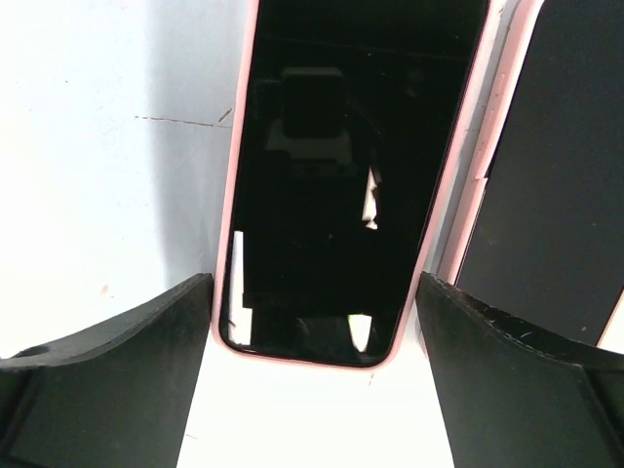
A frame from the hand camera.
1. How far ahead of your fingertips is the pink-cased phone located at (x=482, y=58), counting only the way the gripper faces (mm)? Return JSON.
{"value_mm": 39}
